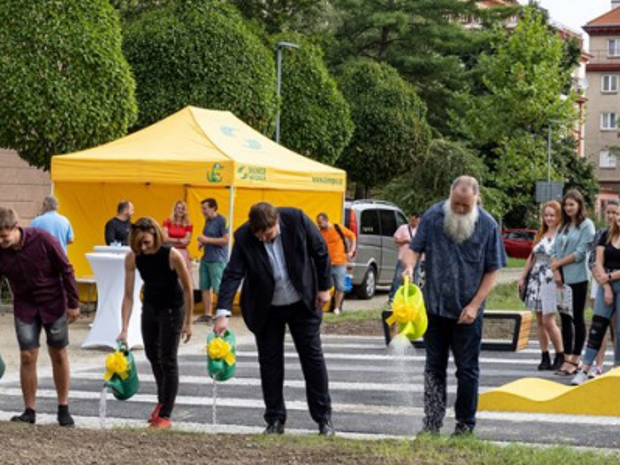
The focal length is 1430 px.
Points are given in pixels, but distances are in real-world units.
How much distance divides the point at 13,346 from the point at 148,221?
7258 millimetres

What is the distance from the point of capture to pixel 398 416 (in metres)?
10.9

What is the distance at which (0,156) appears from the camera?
3900cm

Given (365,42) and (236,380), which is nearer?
(236,380)

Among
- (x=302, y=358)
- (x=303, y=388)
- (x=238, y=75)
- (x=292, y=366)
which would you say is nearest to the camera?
(x=302, y=358)

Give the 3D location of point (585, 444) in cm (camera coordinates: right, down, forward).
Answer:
(181, 139, 943)

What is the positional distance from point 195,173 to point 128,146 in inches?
63.6

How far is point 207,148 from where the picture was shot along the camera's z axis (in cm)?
2153

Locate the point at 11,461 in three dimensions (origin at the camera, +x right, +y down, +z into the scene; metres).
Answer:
(-1.67, 1.28, 8.01)

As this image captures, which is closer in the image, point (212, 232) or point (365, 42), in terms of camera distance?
point (212, 232)

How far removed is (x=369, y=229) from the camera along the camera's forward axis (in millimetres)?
28234

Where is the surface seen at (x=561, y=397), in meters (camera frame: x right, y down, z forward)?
(1.94, 1.27, 11.03)

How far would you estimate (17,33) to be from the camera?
25.3 metres

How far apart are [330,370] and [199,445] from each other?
5.96m

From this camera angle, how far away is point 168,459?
8155 millimetres

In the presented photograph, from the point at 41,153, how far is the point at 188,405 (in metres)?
14.7

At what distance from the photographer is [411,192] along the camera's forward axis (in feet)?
189

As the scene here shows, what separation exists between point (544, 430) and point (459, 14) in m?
50.6

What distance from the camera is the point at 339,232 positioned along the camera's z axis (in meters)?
22.7

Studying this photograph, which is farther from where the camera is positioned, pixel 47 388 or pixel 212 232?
pixel 212 232

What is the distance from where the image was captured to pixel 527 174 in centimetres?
6298

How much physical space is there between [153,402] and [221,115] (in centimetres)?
1198

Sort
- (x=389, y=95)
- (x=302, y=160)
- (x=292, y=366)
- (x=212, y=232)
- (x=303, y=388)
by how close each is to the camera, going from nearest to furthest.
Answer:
(x=303, y=388) < (x=292, y=366) < (x=212, y=232) < (x=302, y=160) < (x=389, y=95)
